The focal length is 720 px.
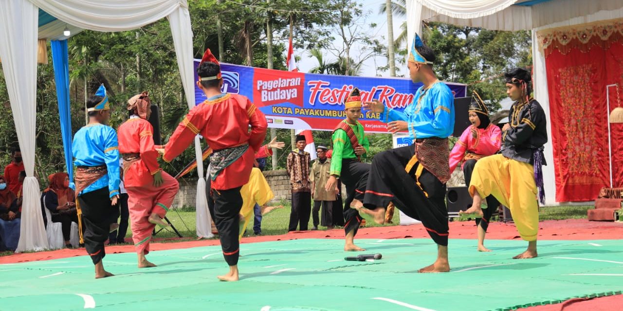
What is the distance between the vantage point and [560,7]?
45.5ft

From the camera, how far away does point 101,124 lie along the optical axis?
23.1 feet

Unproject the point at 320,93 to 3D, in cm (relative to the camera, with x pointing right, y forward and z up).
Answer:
(19, 1413, 122)

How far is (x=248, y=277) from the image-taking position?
585 centimetres

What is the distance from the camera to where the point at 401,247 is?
8.41 meters

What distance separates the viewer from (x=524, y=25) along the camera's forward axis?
14844 millimetres

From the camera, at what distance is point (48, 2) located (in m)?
10.5

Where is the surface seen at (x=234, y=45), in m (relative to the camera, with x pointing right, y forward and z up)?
(-2.77, 26.17, 3.97)

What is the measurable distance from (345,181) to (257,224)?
509cm

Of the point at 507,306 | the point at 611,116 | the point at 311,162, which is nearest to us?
the point at 507,306

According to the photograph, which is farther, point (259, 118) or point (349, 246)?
point (349, 246)

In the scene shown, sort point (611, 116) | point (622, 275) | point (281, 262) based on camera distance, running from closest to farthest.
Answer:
point (622, 275) < point (281, 262) < point (611, 116)

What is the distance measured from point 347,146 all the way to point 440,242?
2.40 metres

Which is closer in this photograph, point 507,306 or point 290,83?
point 507,306

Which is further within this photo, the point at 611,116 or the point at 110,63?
the point at 110,63

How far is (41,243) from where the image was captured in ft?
33.8

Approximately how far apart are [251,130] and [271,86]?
7667mm

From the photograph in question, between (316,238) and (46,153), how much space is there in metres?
18.2

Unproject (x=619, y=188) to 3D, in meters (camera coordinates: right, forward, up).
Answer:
(5.19, 12.17, -0.56)

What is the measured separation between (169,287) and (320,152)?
897cm

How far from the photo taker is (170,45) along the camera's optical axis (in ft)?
86.1

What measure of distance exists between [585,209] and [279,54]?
15.4 m

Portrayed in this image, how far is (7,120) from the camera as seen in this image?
2548cm
